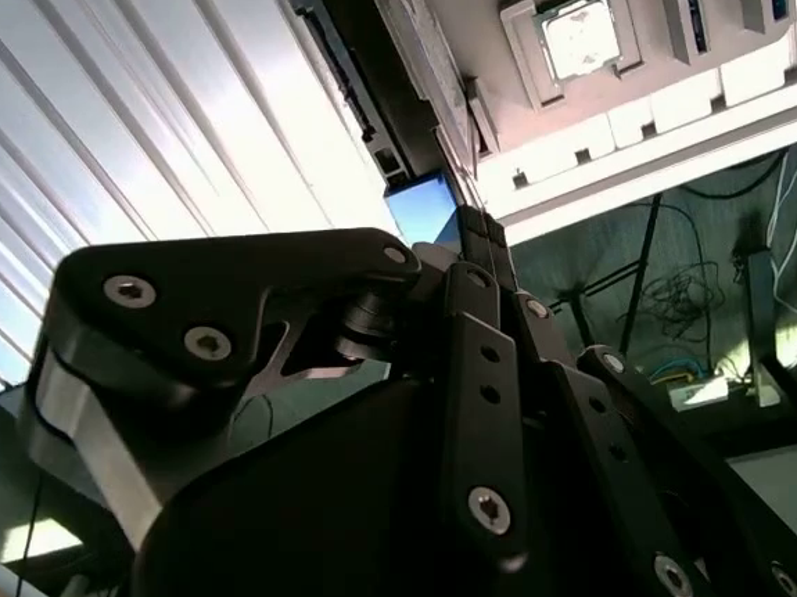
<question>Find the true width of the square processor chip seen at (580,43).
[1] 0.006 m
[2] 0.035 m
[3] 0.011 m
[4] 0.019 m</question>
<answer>2</answer>
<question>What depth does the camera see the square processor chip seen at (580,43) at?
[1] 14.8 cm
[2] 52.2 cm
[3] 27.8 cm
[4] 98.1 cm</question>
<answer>3</answer>
